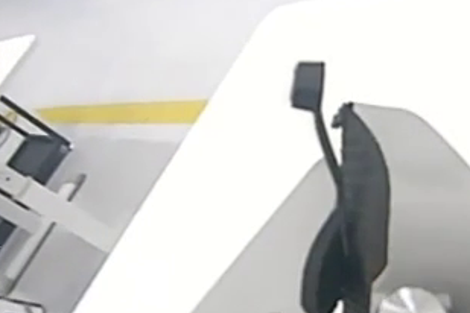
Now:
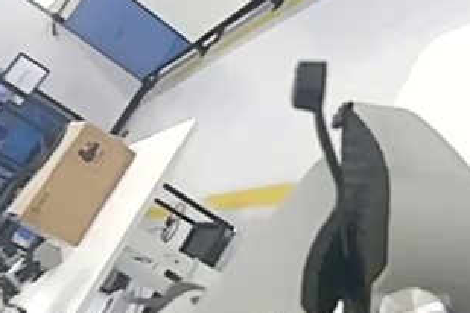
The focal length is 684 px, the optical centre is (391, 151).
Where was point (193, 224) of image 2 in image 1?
[25, 135]
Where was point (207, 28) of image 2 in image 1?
out of view
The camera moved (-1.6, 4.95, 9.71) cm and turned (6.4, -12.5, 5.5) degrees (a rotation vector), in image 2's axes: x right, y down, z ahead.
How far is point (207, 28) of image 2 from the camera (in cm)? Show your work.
Same point in image 1: out of view, so can't triangulate
Depth by eye ≈ 460.9 cm
